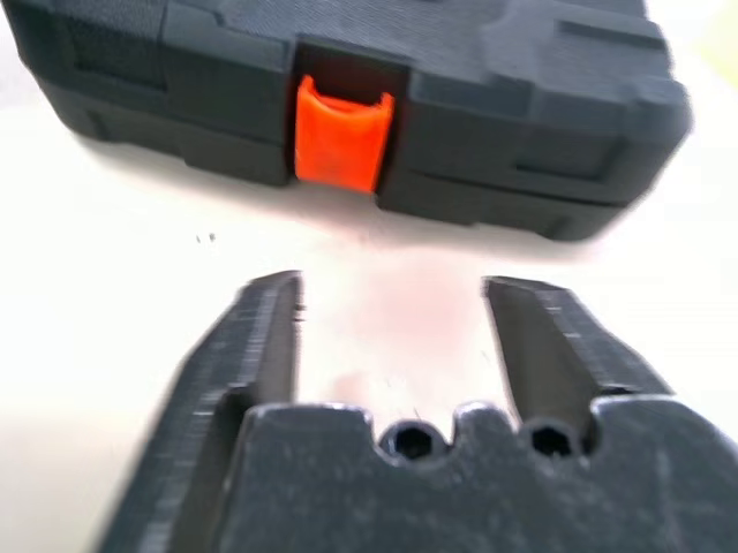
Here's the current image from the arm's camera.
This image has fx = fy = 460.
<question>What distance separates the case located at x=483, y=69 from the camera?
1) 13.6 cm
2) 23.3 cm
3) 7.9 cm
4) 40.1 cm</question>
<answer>1)</answer>
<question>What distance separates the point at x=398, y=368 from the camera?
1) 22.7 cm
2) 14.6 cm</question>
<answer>2)</answer>
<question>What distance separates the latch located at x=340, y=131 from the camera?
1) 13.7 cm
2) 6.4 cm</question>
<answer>1)</answer>
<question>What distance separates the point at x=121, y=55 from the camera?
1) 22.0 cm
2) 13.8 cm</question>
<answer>2)</answer>
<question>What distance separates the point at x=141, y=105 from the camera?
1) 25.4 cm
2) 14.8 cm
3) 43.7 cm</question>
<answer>2)</answer>
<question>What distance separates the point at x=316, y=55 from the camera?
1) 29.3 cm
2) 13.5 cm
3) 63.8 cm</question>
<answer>2)</answer>
